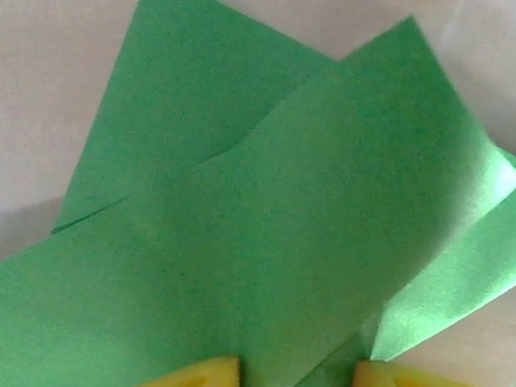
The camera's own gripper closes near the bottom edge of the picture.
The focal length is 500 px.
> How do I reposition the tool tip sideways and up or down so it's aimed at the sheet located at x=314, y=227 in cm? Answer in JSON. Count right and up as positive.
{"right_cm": 0.2, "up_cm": 3.1}
